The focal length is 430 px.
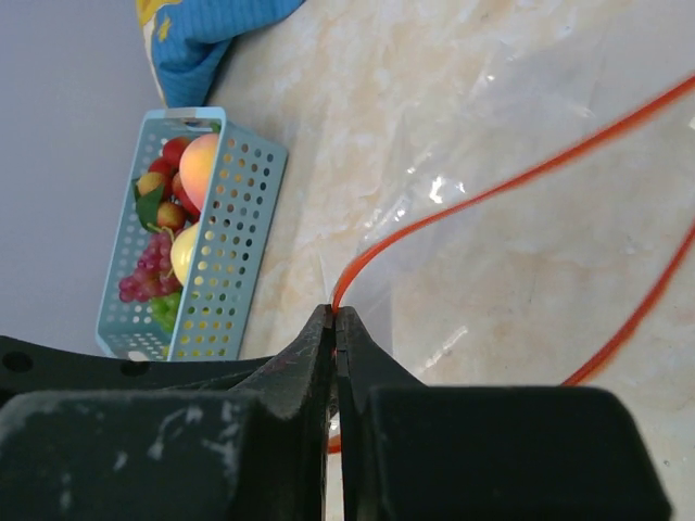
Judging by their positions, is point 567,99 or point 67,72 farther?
point 67,72

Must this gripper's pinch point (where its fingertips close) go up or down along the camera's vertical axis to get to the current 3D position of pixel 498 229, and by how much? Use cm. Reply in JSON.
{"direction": "up", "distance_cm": 4.3}

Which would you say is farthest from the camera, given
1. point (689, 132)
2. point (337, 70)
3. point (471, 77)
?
point (337, 70)

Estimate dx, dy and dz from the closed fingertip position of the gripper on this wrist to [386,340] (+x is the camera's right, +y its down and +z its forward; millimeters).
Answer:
(34, 40, 186)

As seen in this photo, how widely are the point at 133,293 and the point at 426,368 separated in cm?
36.6

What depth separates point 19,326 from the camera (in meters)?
0.605

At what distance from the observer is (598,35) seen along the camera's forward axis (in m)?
0.258

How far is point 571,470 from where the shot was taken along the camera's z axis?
1.21 inches

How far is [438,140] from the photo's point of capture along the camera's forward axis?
1.072 ft

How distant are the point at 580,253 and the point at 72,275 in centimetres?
69.0

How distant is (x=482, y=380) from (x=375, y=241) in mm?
139

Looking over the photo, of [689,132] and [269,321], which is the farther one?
[269,321]

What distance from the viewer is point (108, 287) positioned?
1.745 ft

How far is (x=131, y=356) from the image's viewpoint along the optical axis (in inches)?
19.68

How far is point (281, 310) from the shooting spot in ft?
1.392

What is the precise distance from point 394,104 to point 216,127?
180 mm

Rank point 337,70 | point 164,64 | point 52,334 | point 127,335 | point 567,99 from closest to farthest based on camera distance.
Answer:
1. point 567,99
2. point 337,70
3. point 164,64
4. point 127,335
5. point 52,334

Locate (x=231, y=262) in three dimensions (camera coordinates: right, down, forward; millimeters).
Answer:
(-115, -2, 424)

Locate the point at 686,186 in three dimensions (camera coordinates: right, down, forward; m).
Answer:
(0.177, -0.041, 0.219)

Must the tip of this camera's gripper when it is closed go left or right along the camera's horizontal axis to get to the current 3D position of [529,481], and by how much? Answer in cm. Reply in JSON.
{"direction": "right", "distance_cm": 1.7}

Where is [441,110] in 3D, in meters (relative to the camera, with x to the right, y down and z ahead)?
(0.073, -0.119, 0.328)

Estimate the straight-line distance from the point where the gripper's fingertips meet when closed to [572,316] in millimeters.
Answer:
168

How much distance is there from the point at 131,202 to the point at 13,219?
21.9 cm

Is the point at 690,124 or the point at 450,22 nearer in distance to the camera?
the point at 690,124

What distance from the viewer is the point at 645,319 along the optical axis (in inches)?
8.79

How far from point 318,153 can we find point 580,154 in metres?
0.238

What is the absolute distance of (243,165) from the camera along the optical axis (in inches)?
16.09
